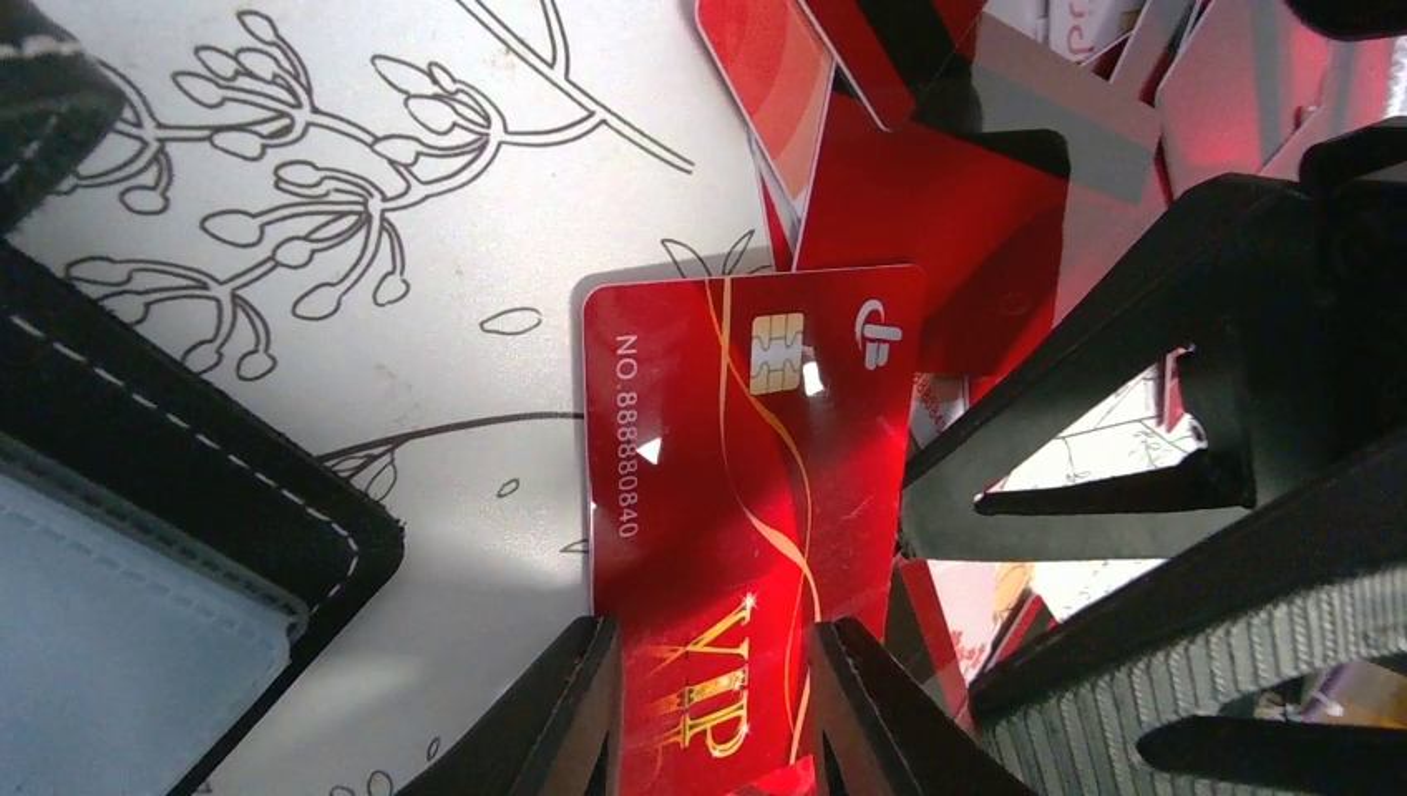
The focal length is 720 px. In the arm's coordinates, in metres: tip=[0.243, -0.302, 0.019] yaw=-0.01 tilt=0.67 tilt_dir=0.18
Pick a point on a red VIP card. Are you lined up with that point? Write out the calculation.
Red VIP card: pixel (749, 368)
Spot straight below the gripper: (681, 623)
Offset right in the picture ≈ 0.012 m
Offset up in the picture ≈ 0.035 m
Picture right, in the arm's axes = (cos(yaw), sin(yaw)) = (cos(-0.01), sin(-0.01)) = (1.000, -0.010)
Picture up, in the arm's axes = (-sin(yaw), cos(yaw)) = (0.010, 1.000)
Move = offset right × picture right + offset up × picture up = 0.012 × (1.000, -0.010) + 0.035 × (0.010, 1.000) = (0.012, 0.035) m
Goal = tip + move = (0.243, -0.302) + (0.012, 0.035) = (0.255, -0.267) m
Distance to move = √(0.012² + 0.035²) = 0.037 m
Lined up (within 0.02 m)? 0.037 ≥ 0.02, so no
